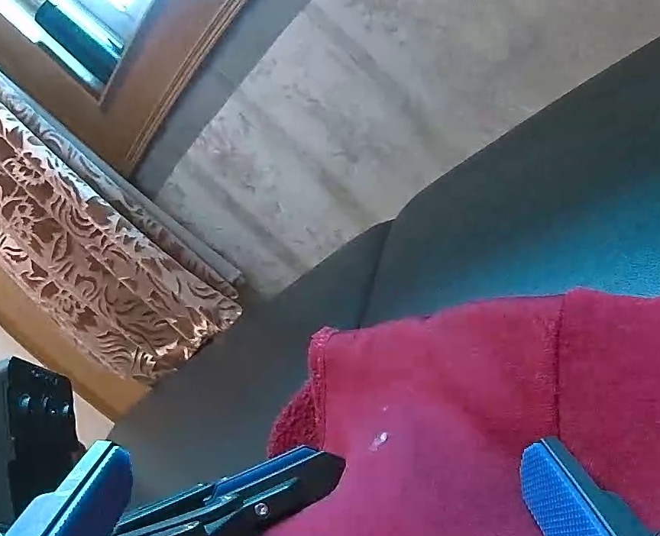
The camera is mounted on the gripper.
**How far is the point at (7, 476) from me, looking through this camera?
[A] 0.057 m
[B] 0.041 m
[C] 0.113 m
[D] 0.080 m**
C

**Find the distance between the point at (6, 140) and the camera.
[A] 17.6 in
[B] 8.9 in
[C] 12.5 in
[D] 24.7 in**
D

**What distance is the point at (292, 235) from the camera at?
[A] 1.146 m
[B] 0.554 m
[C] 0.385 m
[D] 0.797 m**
D

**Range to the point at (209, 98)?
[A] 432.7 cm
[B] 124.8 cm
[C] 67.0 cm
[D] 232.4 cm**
C

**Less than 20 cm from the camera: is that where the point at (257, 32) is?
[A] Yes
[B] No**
B

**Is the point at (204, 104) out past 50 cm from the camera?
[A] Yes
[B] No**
A

